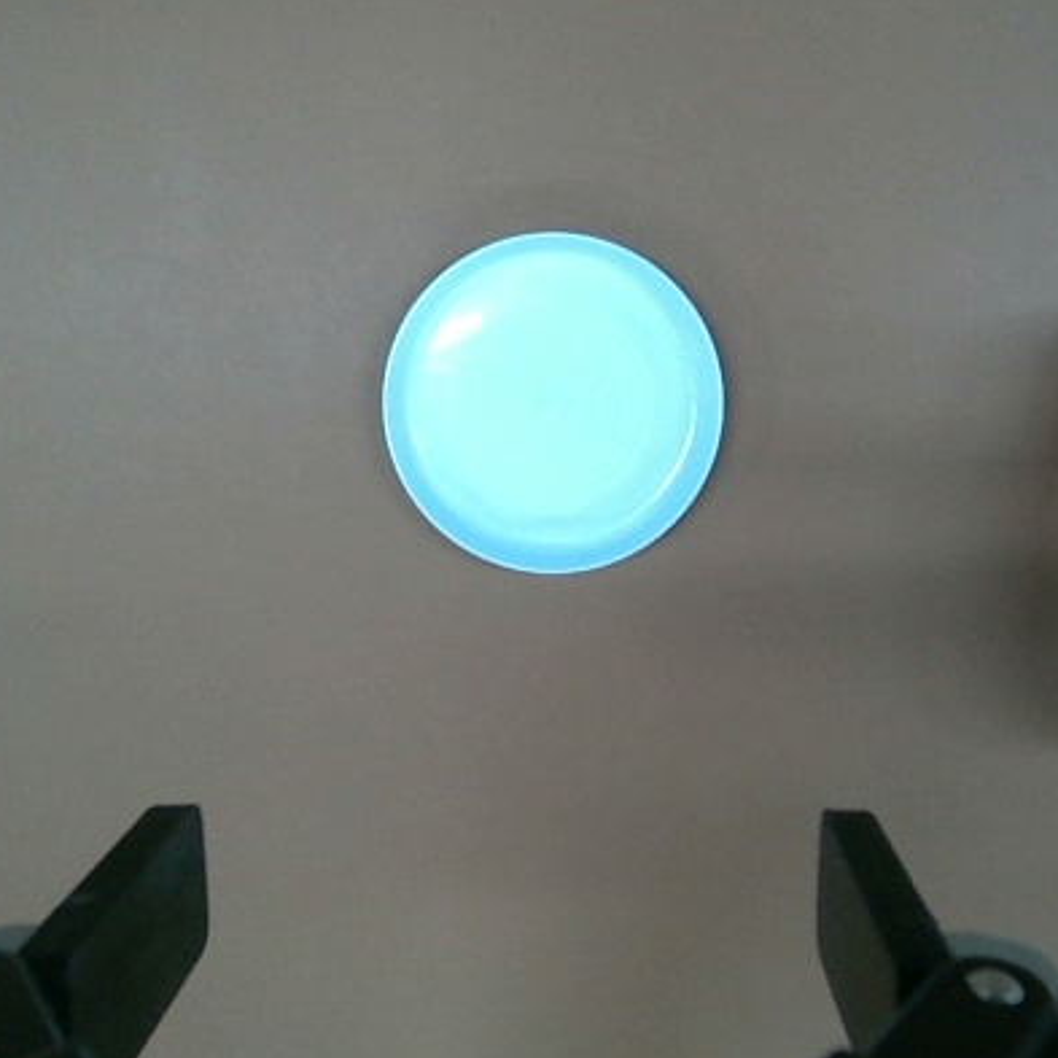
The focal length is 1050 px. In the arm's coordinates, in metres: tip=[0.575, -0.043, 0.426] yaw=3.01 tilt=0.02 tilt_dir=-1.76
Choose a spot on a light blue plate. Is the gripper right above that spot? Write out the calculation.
Light blue plate: at (553, 383)
Where the gripper would land: (559, 530)
Offset right in the picture ≈ -0.002 m
Offset up in the picture ≈ 0.082 m
Picture right, in the arm's axes = (cos(yaw), sin(yaw)) = (cos(3.01), sin(3.01)) = (-0.991, 0.131)
Picture up, in the arm's axes = (-sin(yaw), cos(yaw)) = (-0.131, -0.991)
Move = offset right · picture right + offset up · picture up = -0.002 · (-0.991, 0.131) + 0.082 · (-0.131, -0.991) = (-0.009, -0.082) m
New position = tip + move = (0.575, -0.043) + (-0.009, -0.082) = (0.566, -0.125) m
Length of the move = √((-0.009)² + (-0.082)²) = 0.082 m
Lined up (within 0.02 m)? 0.082 ≥ 0.02, so no
